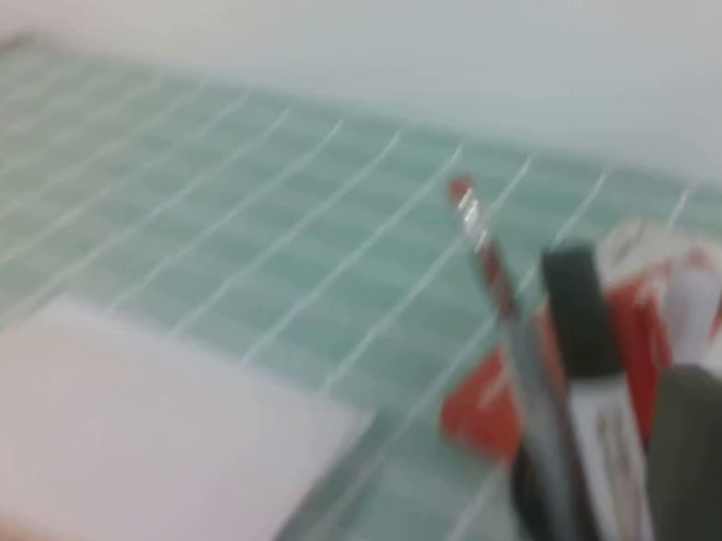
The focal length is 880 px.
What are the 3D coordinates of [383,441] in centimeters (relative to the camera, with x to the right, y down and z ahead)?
(1.1, 8.2, 42.1)

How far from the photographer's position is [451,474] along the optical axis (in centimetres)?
39.9

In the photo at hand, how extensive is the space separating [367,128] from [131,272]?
23.1 cm

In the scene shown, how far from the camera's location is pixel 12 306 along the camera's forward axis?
0.560 metres

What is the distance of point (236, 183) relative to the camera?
654mm

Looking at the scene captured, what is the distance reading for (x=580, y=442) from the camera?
246 millimetres

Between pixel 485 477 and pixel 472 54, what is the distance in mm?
341

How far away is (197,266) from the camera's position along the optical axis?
569 mm

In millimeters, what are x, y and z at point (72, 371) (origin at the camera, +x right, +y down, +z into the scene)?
(-158, 56, 490)

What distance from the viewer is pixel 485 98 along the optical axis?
2.108 feet

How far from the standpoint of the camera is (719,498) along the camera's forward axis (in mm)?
83

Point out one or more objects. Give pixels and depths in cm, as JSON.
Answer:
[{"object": "pen", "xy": [502, 301], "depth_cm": 26.0}]

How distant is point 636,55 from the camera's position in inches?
21.84

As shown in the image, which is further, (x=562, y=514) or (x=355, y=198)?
(x=355, y=198)

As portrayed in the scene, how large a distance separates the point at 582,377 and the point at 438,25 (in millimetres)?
440

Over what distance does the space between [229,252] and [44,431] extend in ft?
0.569

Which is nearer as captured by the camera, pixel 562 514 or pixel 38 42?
pixel 562 514
